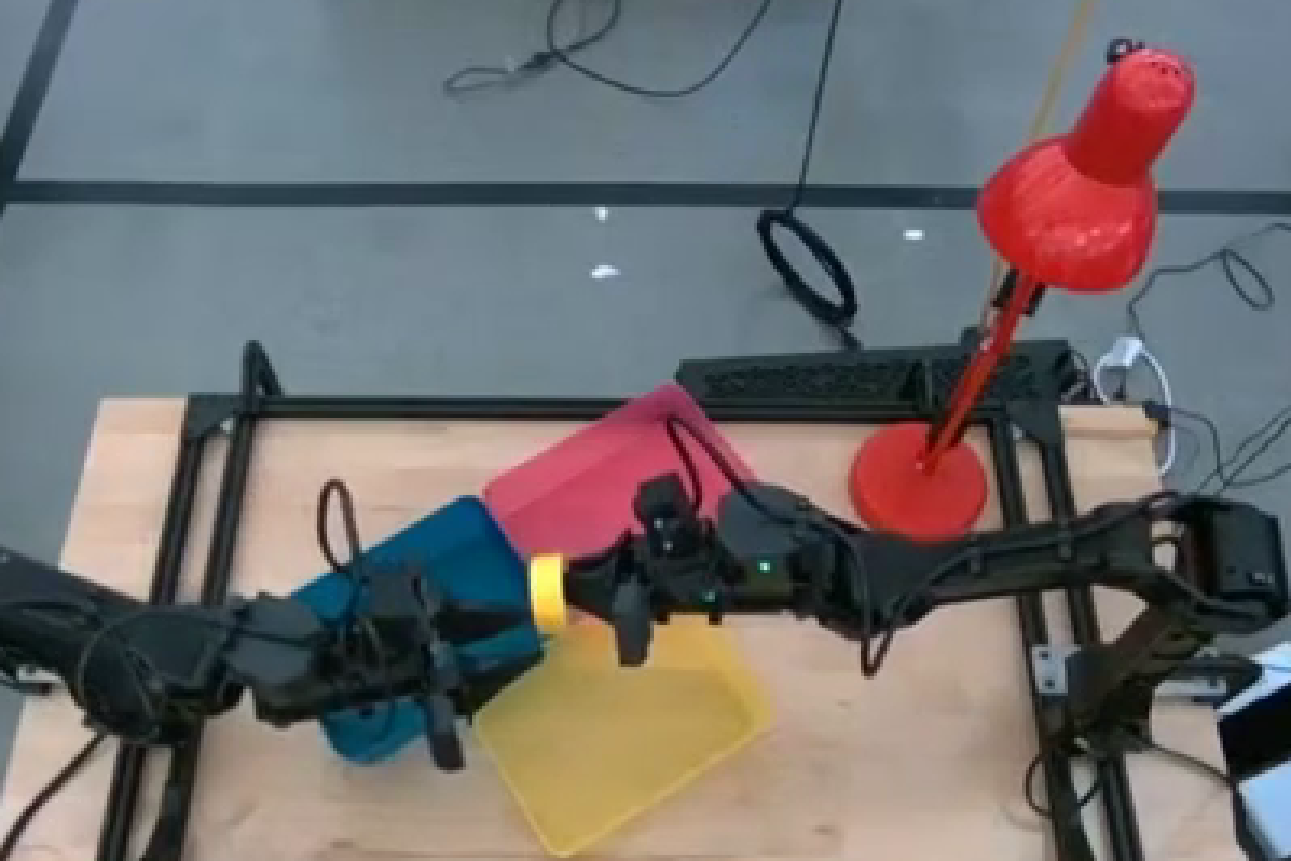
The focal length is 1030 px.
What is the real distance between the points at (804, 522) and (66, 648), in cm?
60.8
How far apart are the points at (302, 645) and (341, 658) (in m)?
0.076
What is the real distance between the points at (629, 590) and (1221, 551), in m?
0.395
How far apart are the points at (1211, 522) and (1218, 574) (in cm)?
3.8
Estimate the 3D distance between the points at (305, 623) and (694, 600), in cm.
28.6
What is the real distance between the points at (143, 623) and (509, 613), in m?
0.263
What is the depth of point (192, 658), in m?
0.738
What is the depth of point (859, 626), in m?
0.763
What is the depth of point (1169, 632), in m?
0.759
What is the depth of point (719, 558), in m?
0.783
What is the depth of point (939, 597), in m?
0.736
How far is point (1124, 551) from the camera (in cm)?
66.6
